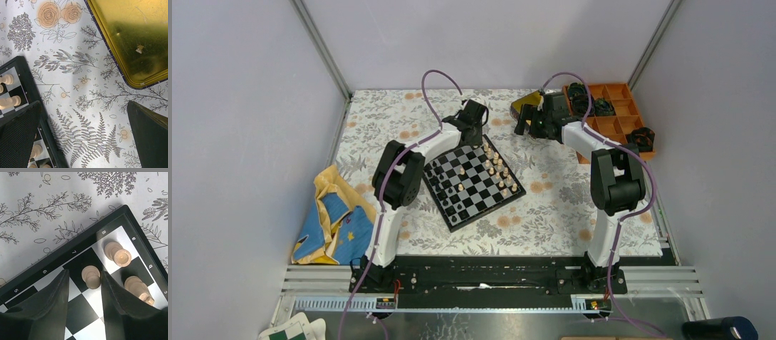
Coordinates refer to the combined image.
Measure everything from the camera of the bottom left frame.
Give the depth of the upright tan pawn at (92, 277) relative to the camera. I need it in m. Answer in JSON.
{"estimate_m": 0.152}
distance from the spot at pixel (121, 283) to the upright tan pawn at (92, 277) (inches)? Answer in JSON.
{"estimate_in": 1.4}
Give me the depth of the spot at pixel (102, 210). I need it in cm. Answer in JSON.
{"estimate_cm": 17.3}
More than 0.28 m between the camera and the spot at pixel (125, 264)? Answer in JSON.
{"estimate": false}
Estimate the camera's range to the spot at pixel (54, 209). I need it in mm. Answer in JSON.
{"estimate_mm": 170}
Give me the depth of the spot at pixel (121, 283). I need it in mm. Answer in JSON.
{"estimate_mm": 172}
